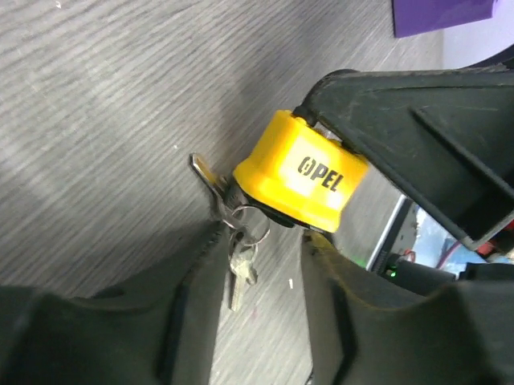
L/R offset from the jaws to the silver key near column 207, row 180 (centimeters; use signs: + is left)	+2.0
L/R of the yellow padlock near column 300, row 180 w.r.t. gripper	right
the yellow padlock near column 300, row 180 approach depth from fingertips (centimeters)	0.8
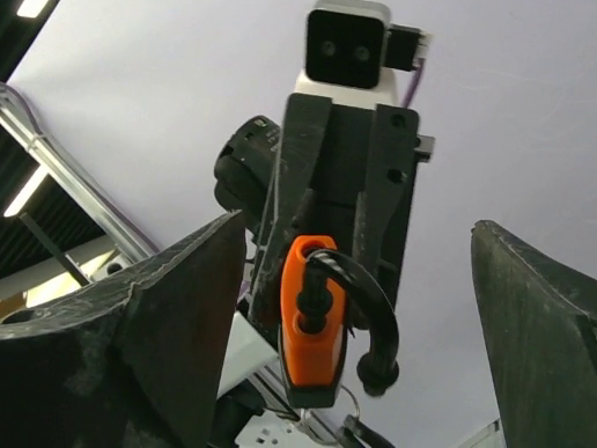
L/R offset from the jaws to the shackle near column 370, row 302 (centimeters; use signs: + is left)	-0.5
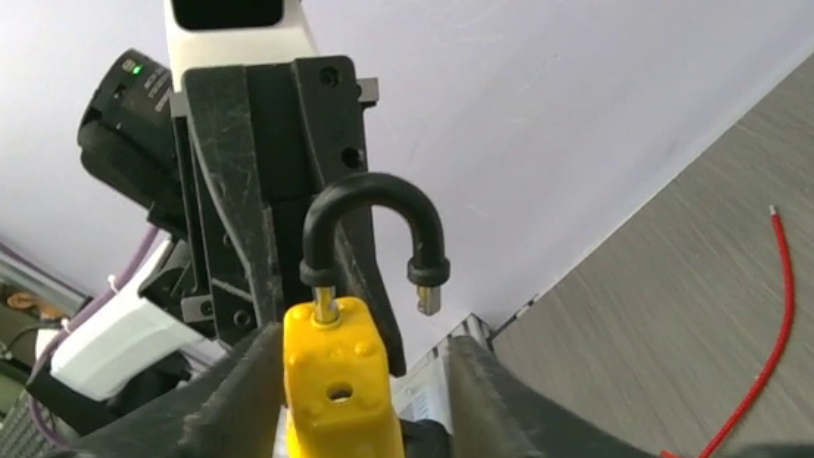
L/R offset from the jaws to the padlock near column 343, row 408 (centimeters; use signs: + is left)	+0.4
